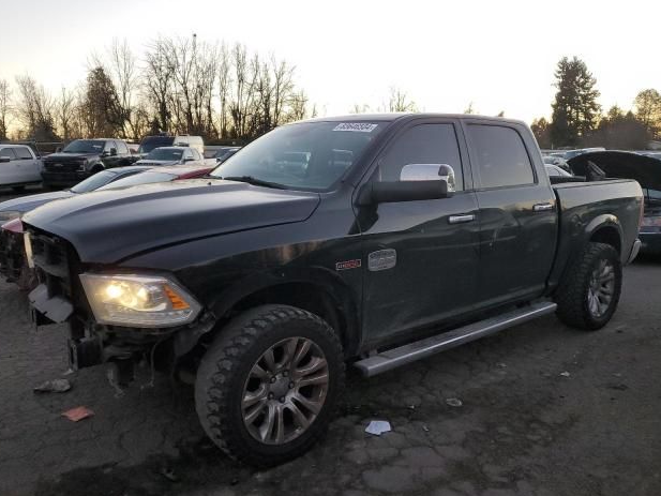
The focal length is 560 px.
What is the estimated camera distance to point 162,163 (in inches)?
626

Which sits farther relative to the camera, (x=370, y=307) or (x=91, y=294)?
(x=370, y=307)

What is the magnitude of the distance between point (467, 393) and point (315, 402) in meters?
1.38

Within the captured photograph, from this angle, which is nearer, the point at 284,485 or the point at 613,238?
the point at 284,485

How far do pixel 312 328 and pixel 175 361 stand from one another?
0.72m

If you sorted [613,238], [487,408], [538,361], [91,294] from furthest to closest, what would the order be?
[613,238]
[538,361]
[487,408]
[91,294]

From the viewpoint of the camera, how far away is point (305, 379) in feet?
9.90

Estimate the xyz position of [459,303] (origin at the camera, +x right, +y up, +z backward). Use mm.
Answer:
(899, -390, -3903)

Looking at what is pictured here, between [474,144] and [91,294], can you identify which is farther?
[474,144]

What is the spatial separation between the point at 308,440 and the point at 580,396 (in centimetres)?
207

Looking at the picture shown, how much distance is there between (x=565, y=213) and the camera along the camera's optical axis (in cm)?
475

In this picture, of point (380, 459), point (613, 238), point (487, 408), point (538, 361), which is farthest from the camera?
point (613, 238)

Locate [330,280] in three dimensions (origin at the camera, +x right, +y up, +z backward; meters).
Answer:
(0.00, -0.18, -3.11)

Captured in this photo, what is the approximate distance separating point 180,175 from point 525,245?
5054 millimetres

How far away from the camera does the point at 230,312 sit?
2.89 m

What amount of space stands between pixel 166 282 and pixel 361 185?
4.31 feet

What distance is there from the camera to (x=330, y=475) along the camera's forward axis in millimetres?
2908

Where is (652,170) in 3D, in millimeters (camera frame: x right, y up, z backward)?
(4506, 1077, -7829)

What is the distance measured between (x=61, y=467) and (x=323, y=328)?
1566 millimetres

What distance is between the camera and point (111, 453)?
10.1 ft

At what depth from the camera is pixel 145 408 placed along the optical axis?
3624 mm

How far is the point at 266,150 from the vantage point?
4.13 meters

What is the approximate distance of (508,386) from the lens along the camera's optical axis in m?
4.09
